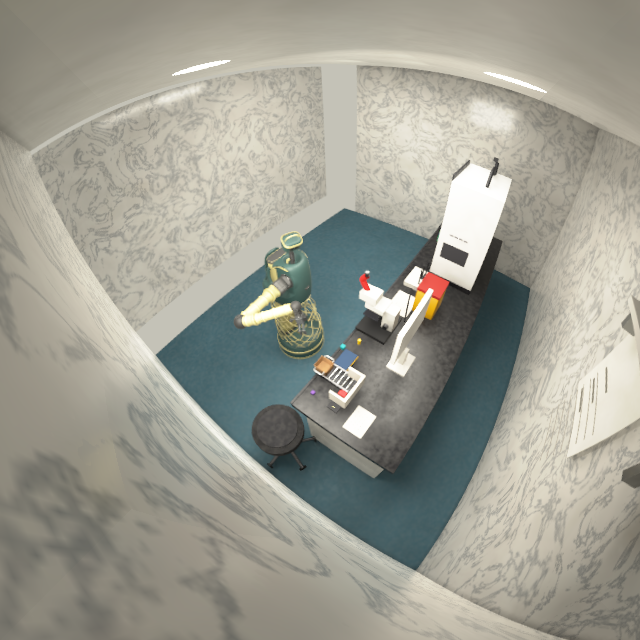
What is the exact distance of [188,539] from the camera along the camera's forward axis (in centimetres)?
12.4

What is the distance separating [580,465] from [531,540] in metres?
0.458

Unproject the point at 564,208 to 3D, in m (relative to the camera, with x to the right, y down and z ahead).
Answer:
(3.567, -1.626, 2.735)

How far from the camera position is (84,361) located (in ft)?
0.747

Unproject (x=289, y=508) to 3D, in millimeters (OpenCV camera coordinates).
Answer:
(-98, 604, 751)

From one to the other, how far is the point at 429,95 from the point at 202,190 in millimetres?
3699

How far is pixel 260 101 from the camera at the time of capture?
3402 mm

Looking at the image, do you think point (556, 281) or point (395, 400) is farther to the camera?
point (556, 281)

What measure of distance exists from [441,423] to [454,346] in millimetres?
976

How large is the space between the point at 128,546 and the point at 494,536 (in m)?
2.069

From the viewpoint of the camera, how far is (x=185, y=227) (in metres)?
3.664

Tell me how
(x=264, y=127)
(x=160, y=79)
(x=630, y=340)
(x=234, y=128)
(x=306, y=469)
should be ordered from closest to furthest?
1. (x=630, y=340)
2. (x=160, y=79)
3. (x=306, y=469)
4. (x=234, y=128)
5. (x=264, y=127)

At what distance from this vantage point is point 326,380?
2.166 meters

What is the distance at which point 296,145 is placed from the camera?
178.47 inches

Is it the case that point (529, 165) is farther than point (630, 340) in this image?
Yes

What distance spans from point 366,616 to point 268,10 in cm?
86.2

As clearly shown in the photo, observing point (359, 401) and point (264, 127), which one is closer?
point (359, 401)

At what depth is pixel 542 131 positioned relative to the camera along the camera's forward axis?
2.284 metres

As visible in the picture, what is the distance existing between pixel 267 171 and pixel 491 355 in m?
4.571

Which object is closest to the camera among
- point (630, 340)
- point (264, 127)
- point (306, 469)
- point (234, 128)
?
point (630, 340)

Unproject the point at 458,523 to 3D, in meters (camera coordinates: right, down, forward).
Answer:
(1.221, 1.793, 1.790)

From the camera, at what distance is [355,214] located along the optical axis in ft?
17.840

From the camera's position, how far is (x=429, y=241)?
3.321 m
